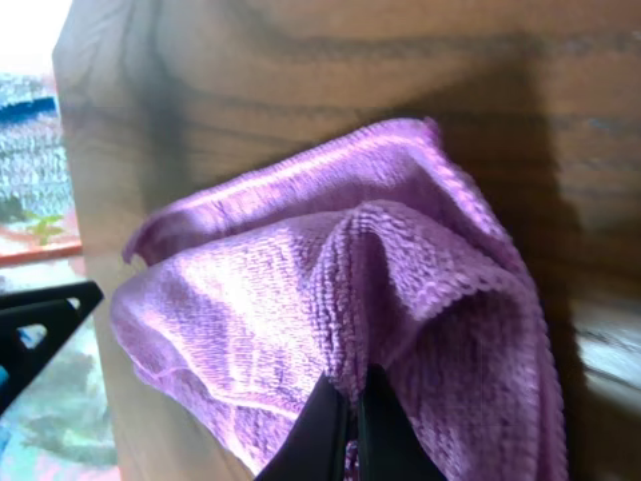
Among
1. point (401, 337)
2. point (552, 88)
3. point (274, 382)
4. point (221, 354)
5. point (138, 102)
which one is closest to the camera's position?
point (552, 88)

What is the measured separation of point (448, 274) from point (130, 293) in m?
0.208

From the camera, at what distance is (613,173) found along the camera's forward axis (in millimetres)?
63

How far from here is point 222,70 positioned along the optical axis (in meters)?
0.175

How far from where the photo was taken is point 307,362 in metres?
0.135

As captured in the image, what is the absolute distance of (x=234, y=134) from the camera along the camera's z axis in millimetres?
175

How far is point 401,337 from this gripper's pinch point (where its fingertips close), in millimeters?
19

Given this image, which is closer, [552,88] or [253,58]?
[552,88]

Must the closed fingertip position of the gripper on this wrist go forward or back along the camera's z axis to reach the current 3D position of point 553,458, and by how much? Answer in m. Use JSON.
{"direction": "back", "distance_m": 0.019}

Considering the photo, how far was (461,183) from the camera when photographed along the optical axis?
8.2 centimetres

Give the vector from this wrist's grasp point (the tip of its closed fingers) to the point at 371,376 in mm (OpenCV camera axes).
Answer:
(4, -8, -11)

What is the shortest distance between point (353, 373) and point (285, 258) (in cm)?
5.3

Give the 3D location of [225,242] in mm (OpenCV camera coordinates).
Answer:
(-35, 1, 163)

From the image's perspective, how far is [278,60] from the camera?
0.455ft

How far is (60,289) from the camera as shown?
28.9 centimetres

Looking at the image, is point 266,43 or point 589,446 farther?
point 266,43

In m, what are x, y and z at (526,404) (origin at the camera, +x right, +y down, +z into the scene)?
(0.038, 0.030, 0.078)

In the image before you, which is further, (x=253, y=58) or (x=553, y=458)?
(x=253, y=58)

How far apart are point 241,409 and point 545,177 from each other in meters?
0.157

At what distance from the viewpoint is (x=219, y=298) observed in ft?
0.578

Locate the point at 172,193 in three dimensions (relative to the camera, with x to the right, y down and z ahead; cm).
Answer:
(-8.6, -2.8, 25.9)

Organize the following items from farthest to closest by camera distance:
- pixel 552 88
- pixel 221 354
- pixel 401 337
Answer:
pixel 221 354, pixel 401 337, pixel 552 88

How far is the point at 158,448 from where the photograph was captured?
0.439 metres

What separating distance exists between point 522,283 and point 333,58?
0.077 m

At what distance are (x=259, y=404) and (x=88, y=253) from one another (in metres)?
0.617

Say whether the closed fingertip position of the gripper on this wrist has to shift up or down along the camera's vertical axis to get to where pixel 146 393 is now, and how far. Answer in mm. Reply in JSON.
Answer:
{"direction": "down", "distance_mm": 120}

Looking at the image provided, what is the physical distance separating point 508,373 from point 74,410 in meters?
1.231
